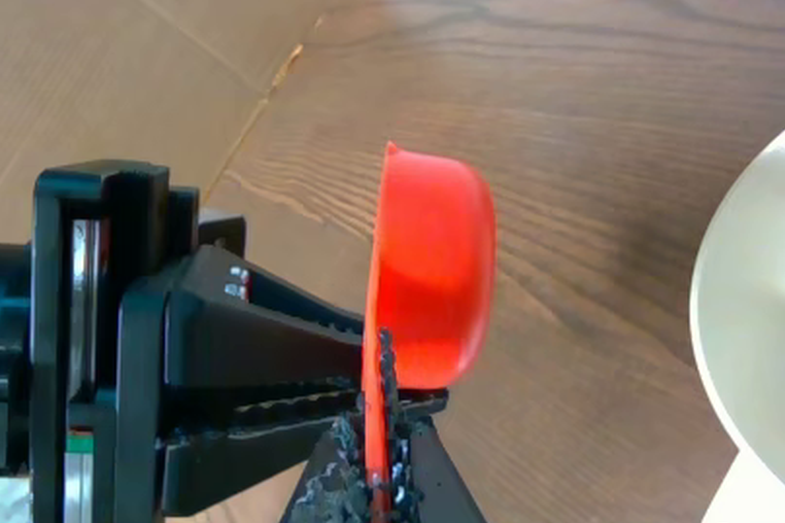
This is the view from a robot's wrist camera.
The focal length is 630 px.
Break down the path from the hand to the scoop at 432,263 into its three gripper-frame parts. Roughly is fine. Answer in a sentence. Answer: The scoop at 432,263 is 2 cm to the right, 1 cm up and 6 cm forward.
